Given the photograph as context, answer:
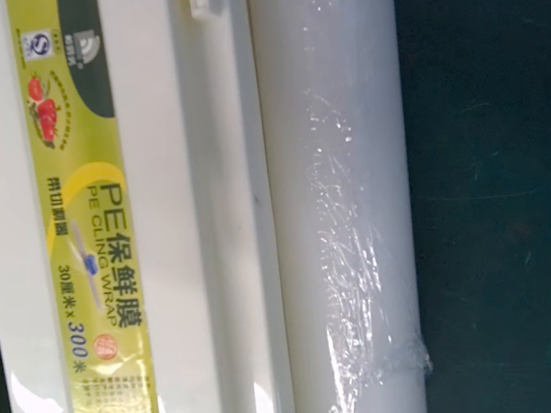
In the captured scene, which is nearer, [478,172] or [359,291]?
[359,291]

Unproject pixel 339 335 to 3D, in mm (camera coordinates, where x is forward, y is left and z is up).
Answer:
(166, -23, -45)

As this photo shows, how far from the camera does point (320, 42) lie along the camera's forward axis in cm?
16.0

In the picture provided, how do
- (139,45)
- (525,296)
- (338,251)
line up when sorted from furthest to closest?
(525,296) > (338,251) > (139,45)

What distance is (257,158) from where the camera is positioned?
0.498ft

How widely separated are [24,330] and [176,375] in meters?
0.054

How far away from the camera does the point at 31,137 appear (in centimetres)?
14.2

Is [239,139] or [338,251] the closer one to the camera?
[239,139]

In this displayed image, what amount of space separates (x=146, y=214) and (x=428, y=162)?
131 mm

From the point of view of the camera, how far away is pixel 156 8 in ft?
0.442

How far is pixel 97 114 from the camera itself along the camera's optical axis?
13.9 centimetres

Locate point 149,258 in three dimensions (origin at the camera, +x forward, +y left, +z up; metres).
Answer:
(0.139, 0.039, -0.015)

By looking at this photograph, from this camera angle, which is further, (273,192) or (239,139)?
(273,192)

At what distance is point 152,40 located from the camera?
13.5cm

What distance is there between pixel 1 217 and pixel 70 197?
0.025 metres

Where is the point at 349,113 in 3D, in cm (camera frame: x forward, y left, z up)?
(16.2, -2.5, 3.0)

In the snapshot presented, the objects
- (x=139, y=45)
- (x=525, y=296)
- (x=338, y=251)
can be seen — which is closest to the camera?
(x=139, y=45)

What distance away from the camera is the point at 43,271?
0.144 metres

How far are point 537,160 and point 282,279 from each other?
12.3 cm

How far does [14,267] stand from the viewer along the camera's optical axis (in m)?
0.145

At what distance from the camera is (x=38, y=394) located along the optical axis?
147 millimetres

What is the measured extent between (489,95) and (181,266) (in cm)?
15.1

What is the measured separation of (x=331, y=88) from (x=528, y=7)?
103mm
